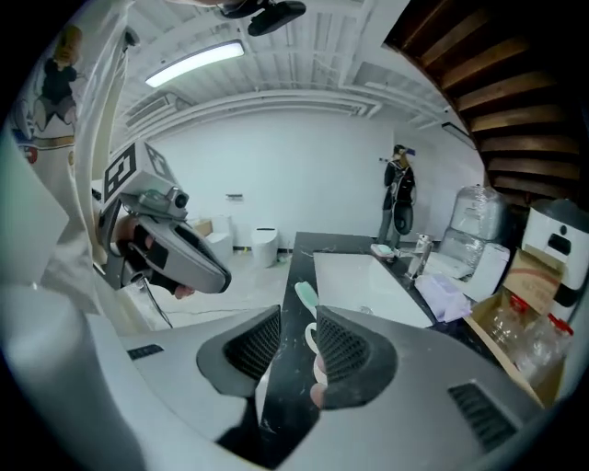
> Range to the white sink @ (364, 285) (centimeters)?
41.9
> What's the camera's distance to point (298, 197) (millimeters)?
2353
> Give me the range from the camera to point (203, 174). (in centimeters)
225.2
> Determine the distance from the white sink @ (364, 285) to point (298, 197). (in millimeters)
2117
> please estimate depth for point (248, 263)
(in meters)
2.198
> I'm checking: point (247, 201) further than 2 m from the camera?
Yes
